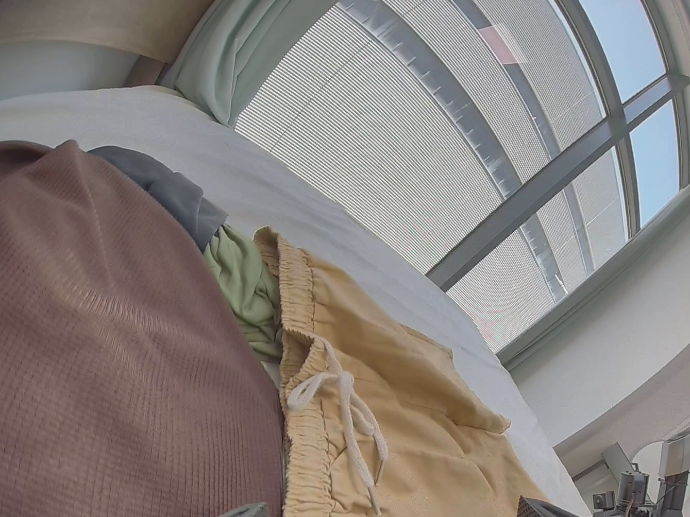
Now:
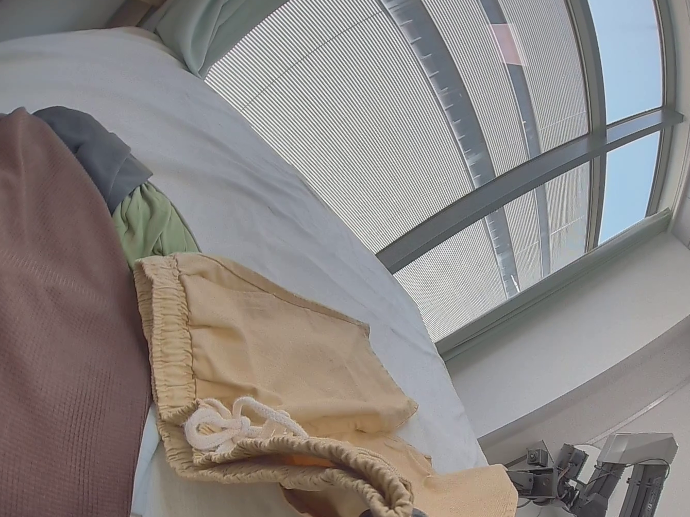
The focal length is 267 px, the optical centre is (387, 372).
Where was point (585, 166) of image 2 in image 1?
[611, 151]
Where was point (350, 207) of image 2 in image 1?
[392, 235]
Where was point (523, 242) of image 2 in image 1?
[560, 238]
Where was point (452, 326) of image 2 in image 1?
[506, 338]
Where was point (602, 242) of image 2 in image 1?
[643, 225]
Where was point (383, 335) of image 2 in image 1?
[457, 354]
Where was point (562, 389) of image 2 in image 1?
[630, 385]
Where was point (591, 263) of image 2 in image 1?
[638, 249]
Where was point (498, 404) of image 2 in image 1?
[566, 410]
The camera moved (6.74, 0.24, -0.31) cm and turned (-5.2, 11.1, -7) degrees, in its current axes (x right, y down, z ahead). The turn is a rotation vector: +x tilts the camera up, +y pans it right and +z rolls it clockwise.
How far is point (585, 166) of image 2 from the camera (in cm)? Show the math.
Match in image 1: (611, 151)
Lens distortion: too large to triangulate
Depth ≈ 122.1 cm
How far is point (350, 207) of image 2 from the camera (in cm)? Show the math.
Match in image 1: (392, 235)
Lens distortion: too large to triangulate
Depth ≈ 122.3 cm
